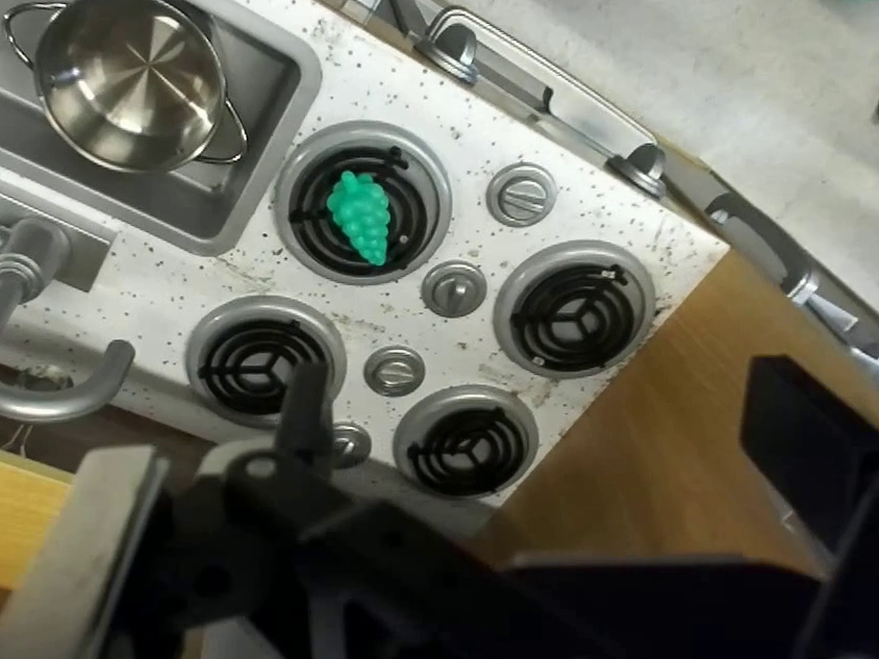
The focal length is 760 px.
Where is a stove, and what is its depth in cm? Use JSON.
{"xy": [379, 314], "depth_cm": 62.4}
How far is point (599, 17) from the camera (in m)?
1.065
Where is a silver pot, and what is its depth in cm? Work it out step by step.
Pixel: (130, 79)
Edges: (44, 112), (206, 37)
Size in pixels = √((206 − 44)² + (112 − 37)²) = 179 px
Actual size ≈ 12.7 cm
Distance from the camera = focal length × actual size ÷ size in pixels = 760 × 12.7 ÷ 179 = 53.9 cm
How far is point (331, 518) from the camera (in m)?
0.097
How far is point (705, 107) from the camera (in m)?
1.147
